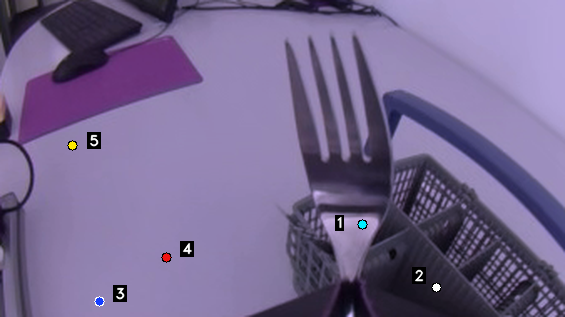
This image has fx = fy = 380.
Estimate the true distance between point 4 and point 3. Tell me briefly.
Roughly 8.9 centimeters in a straight line.

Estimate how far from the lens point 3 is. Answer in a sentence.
That's 34.2 centimeters.

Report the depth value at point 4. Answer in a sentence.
That's 38.7 centimeters.

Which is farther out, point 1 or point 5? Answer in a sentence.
Point 5 is further away.

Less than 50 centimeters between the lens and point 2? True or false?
True.

